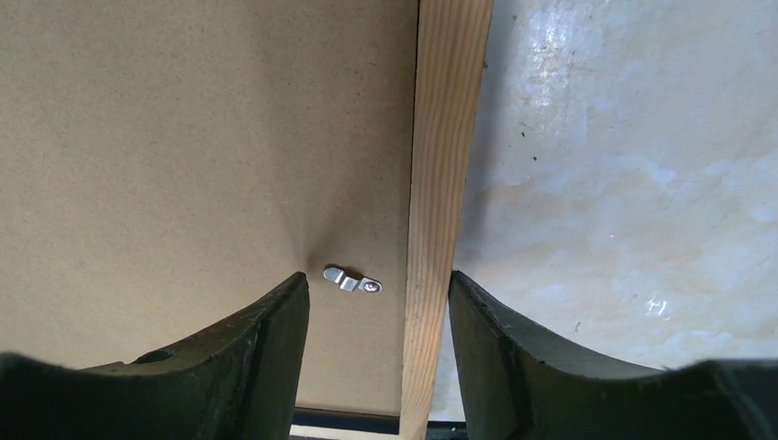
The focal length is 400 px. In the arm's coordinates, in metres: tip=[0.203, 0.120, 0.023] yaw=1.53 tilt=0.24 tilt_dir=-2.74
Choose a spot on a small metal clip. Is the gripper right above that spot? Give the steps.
Small metal clip: at (352, 281)
Spot straight below the gripper: (381, 261)
Error right in the picture ≈ -0.013 m
Error up in the picture ≈ -0.012 m
Picture right, in the arm's axes = (cos(yaw), sin(yaw)) = (cos(1.53), sin(1.53)) = (0.041, 0.999)
Picture up, in the arm's axes = (-sin(yaw), cos(yaw)) = (-0.999, 0.041)
Move = error right × picture right + error up × picture up = -0.013 × (0.041, 0.999) + (-0.012) × (-0.999, 0.041) = (0.011, -0.013) m
Goal = tip + move = (0.203, 0.120) + (0.011, -0.013) = (0.214, 0.107) m
Distance to move = √(0.011² + (-0.013)²) = 0.017 m
Lined up (within 0.02 m)? 0.017 < 0.02, so yes
